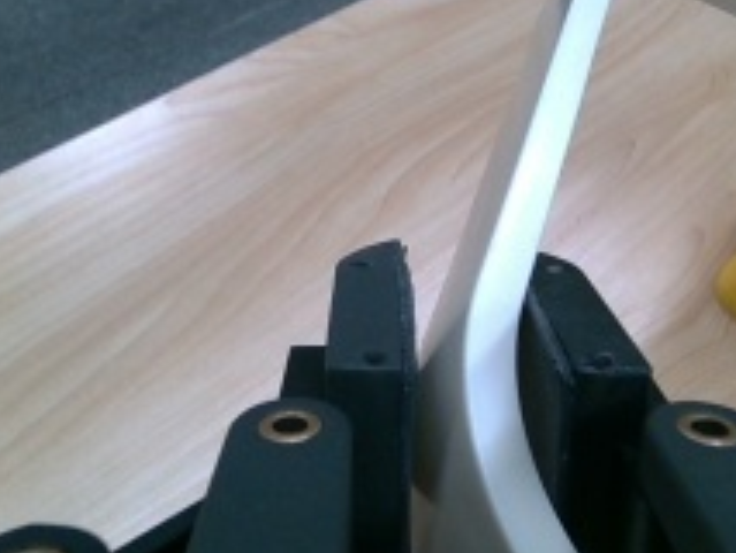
Looking through the camera, the surface at (x=63, y=157) is about 15.1 inches away.
Between the surface at (x=457, y=8) and the surface at (x=516, y=216), the one more in the foreground is the surface at (x=516, y=216).
The surface at (x=226, y=39) is at a depth of 56.1 inches.
Between the surface at (x=723, y=371) and the surface at (x=226, y=551), the object deeper in the scene is the surface at (x=723, y=371).
The distance between the lens and the surface at (x=340, y=406) is 3.0 inches.
